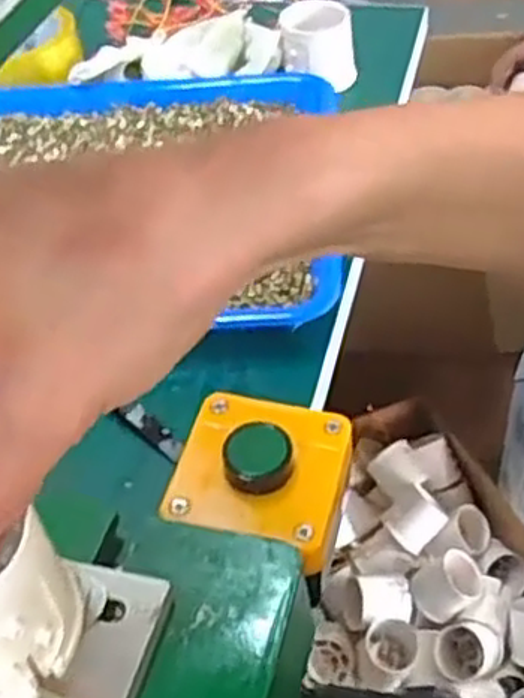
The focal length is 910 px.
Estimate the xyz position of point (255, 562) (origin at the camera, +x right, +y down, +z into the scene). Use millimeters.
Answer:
(-2, 80, 353)

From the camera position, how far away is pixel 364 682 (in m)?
0.885

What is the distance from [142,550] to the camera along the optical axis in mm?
365

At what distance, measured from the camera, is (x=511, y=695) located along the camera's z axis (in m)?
0.872

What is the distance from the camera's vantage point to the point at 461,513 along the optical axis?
94.6 centimetres

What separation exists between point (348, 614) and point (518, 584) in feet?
0.587

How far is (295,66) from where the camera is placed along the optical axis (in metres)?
0.647

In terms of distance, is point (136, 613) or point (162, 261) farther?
point (136, 613)

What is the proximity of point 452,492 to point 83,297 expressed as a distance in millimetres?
851

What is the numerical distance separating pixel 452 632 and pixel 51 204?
0.782m

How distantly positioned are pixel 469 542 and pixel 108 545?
639mm

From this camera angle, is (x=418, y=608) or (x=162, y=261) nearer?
(x=162, y=261)

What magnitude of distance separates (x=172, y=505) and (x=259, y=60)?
0.403 m

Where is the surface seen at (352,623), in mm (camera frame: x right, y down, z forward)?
(89, 263, 901)

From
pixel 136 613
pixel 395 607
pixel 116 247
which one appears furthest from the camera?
pixel 395 607

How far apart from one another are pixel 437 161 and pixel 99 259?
0.093 metres

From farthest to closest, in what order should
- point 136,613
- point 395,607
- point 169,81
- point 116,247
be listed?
point 395,607
point 169,81
point 136,613
point 116,247

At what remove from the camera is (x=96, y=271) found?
0.205 meters

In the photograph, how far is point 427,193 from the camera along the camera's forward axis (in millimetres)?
242

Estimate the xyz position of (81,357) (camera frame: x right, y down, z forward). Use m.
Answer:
(-0.040, 0.001, 0.211)

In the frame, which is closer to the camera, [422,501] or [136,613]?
[136,613]

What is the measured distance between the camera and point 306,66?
2.107 feet

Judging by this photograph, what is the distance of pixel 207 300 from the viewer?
21.3 centimetres
